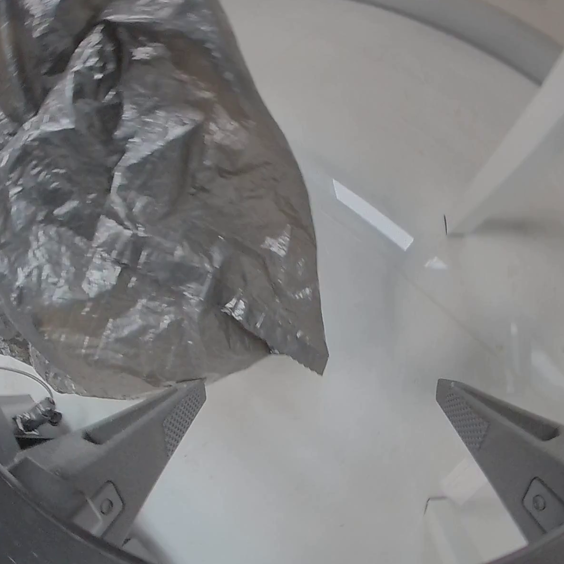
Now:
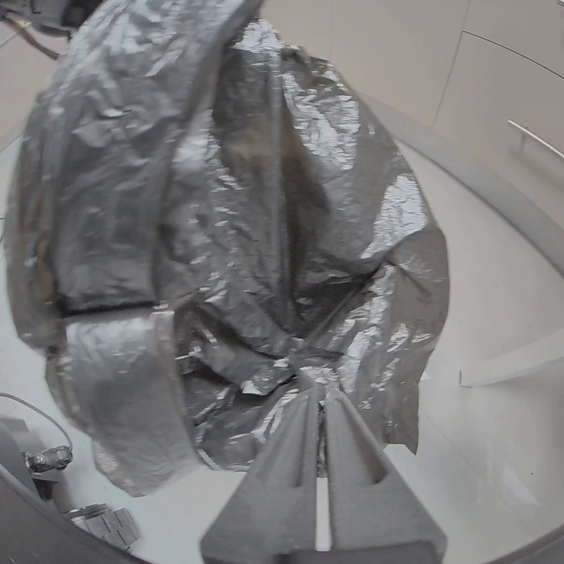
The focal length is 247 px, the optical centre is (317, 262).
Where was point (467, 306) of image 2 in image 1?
[440, 138]
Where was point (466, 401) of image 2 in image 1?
[458, 255]
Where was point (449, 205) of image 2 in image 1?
[399, 38]
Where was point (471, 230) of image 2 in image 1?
[431, 58]
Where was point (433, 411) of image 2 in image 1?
[415, 273]
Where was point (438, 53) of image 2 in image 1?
out of view
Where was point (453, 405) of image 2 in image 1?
[441, 262]
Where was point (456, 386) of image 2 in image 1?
[440, 236]
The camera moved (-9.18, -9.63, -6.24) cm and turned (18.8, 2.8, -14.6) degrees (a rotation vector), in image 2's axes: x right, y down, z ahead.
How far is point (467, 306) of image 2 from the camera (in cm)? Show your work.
Match in image 1: (440, 138)
Lens distortion: too large to triangulate
Depth by eye ~ 39.2 cm
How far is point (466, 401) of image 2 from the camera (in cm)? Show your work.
Match in image 1: (458, 255)
Lens distortion: too large to triangulate
Depth by eye ~ 31.1 cm
